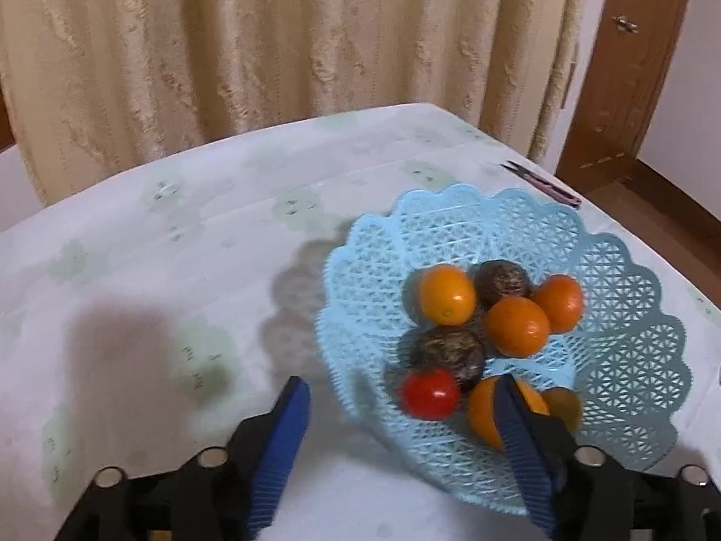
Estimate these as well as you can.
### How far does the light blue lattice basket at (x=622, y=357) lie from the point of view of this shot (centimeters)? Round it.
21 cm

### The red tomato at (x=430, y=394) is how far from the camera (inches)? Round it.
7 in

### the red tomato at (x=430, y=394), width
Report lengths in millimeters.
30 mm

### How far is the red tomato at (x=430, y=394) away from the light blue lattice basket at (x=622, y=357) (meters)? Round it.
0.13 m

